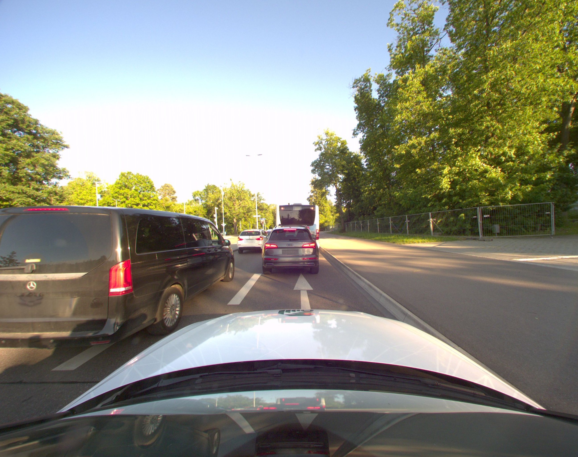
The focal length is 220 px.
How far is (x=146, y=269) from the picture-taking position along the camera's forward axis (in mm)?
2790

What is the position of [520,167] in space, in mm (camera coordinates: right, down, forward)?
(14397, -3752, 13712)

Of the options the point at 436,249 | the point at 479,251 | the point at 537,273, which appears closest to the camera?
the point at 537,273

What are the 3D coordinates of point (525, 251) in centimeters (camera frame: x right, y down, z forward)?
(876, 91, 816)

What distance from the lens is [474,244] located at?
37.2 feet

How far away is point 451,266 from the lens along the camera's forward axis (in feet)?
21.2

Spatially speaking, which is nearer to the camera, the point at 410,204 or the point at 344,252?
the point at 344,252

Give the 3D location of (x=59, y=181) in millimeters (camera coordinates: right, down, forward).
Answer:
(-32843, -6338, 30412)

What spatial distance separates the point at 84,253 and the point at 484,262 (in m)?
9.32

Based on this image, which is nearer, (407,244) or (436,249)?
(436,249)

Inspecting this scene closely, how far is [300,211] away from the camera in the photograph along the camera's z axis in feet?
40.8

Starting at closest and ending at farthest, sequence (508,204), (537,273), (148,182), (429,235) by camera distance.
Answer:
(537,273) → (508,204) → (429,235) → (148,182)

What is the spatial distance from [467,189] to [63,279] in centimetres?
1998

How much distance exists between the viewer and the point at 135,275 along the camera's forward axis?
8.28 feet

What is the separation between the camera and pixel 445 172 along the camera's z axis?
1646 centimetres

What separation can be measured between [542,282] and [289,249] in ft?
18.8

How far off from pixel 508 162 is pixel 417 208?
698 cm

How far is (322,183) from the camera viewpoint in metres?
37.8

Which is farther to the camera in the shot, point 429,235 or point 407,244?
point 429,235

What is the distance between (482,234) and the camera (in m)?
15.1

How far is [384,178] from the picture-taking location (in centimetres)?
2795

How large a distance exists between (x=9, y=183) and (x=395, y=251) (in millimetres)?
40483

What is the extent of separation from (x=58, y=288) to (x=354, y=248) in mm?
12402
